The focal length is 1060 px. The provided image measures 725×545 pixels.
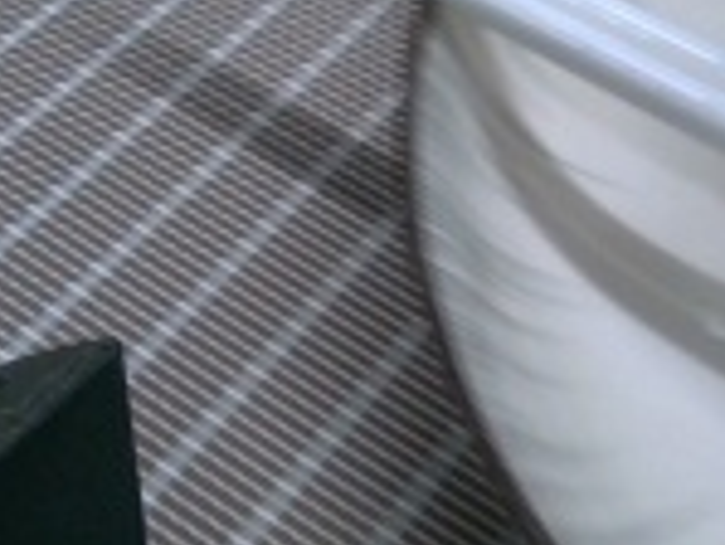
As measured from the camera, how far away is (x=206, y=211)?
14.8cm

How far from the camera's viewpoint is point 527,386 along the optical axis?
0.108 metres

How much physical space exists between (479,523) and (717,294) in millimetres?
42

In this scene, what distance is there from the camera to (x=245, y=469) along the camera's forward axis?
12.8 cm

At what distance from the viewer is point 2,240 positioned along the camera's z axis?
0.147m

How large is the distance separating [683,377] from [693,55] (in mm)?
37

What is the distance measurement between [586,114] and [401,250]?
0.031 m

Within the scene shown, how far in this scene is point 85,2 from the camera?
17.0 cm

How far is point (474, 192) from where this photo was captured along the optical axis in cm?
11.8

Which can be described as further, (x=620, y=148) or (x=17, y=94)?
(x=17, y=94)

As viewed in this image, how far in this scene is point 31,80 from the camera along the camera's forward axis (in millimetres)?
162

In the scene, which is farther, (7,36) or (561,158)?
(7,36)

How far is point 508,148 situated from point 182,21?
0.064m

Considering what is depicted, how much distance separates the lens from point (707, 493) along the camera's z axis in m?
0.112

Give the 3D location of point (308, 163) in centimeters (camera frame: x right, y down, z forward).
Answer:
(-0.7, -1.5, 15.2)

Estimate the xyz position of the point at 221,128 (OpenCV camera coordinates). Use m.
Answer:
(-0.019, -0.020, 0.156)

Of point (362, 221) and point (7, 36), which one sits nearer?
point (362, 221)

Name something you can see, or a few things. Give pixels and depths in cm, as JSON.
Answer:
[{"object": "striped placemat", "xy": [7, 245], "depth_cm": 14.6}, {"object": "white plate", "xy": [688, 537], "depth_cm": 10.7}]
